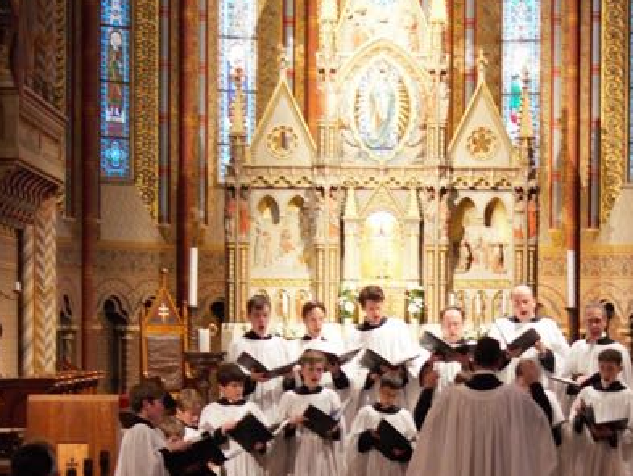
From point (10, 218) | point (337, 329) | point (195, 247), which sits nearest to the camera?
point (337, 329)

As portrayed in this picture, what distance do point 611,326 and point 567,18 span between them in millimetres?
4619

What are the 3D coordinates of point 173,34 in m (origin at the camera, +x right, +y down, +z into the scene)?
(-2.00, -2.84, 31.97)

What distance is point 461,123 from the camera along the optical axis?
100 feet

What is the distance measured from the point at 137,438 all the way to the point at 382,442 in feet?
7.68

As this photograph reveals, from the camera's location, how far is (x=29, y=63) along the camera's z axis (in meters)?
26.6

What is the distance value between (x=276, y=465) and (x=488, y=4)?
59.4 feet

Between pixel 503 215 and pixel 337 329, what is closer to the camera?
pixel 337 329

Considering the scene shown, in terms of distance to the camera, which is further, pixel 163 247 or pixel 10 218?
pixel 163 247

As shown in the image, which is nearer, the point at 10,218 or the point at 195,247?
the point at 10,218

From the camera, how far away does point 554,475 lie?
13.9 m

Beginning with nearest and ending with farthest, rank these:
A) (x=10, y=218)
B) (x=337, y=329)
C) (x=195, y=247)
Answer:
1. (x=337, y=329)
2. (x=10, y=218)
3. (x=195, y=247)

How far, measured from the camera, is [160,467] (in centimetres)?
1351

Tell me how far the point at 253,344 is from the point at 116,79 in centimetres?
1516

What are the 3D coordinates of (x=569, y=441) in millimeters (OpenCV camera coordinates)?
(1737, 1395, 15419)

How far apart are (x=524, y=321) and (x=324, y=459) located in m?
2.33

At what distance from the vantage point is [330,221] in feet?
97.9

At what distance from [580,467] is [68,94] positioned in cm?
1639

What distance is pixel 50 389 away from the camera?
70.0 ft

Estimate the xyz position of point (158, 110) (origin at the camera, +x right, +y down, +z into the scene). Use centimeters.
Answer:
(-220, -178, 3185)

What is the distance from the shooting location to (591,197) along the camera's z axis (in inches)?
1251

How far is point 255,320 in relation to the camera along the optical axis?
16627 millimetres

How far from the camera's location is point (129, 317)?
1218 inches
